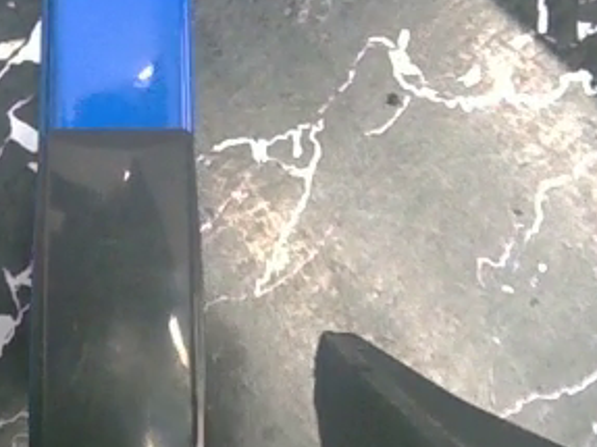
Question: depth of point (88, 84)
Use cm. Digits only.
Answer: 15.0

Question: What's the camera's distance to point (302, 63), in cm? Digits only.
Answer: 21.0

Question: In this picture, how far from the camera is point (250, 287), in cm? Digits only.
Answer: 20.3

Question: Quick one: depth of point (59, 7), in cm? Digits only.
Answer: 15.4

